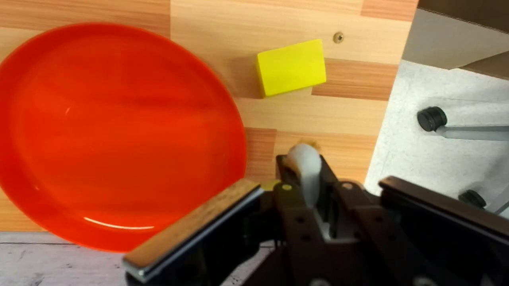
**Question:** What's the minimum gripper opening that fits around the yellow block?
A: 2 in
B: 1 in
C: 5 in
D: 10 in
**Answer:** B

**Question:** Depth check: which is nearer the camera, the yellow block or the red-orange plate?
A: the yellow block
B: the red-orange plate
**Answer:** A

